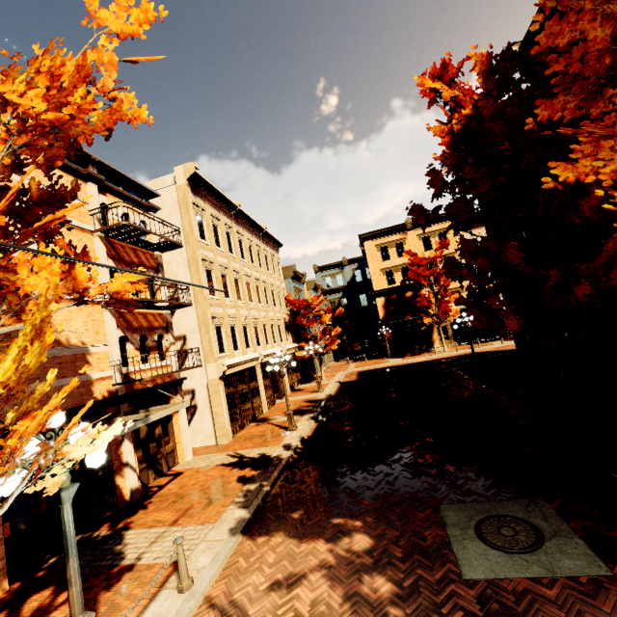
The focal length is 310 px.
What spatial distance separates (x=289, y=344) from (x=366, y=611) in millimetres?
23194

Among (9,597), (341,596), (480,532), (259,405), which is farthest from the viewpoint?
(259,405)

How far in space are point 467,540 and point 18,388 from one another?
7.49 meters

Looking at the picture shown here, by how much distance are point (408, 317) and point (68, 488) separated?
35.2 meters

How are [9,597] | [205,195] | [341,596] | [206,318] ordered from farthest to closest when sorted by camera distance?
[205,195] > [206,318] > [9,597] > [341,596]

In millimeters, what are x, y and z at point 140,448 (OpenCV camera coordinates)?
(-6062, 5055, 11117)

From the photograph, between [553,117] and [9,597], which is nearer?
[553,117]

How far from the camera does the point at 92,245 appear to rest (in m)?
10.6

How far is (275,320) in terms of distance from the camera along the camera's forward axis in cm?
2453

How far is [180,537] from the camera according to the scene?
226 inches

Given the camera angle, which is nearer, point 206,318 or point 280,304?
point 206,318

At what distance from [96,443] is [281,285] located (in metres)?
24.6

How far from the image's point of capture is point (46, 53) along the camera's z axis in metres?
3.83

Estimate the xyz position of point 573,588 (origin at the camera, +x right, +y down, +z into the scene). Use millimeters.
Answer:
(3740, 3957, 4359)

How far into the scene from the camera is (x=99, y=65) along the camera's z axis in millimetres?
3354

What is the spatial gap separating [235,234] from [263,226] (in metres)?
5.24

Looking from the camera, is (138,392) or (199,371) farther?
(199,371)

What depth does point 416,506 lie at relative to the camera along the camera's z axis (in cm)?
694

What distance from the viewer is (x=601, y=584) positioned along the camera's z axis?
4.34 m

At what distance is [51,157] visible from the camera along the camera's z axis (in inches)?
139

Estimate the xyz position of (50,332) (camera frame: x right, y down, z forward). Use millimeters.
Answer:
(-3331, 305, 3984)

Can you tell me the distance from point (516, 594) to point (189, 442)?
1189 cm

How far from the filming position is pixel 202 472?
11219 mm
